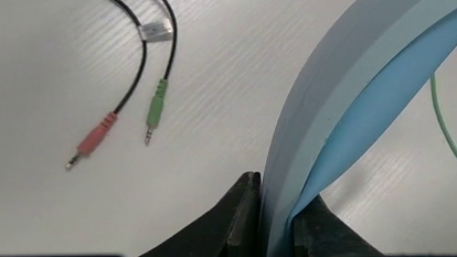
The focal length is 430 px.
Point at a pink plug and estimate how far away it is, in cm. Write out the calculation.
Pixel: (87, 146)
Edges: (66, 167), (117, 115)
Apparent span = √((117 - 66)² + (167 - 115)²) = 73 px
Actual span ≈ 4.9 cm
Depth = focal length × actual span / apparent span = 430 × 4.9 / 73 = 28.9 cm
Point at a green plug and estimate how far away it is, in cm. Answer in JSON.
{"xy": [159, 98], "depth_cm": 31.1}
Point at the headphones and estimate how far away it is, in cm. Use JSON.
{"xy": [394, 35], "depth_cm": 9.9}
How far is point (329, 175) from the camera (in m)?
0.110
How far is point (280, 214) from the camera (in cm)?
10.7
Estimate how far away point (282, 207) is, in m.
0.107
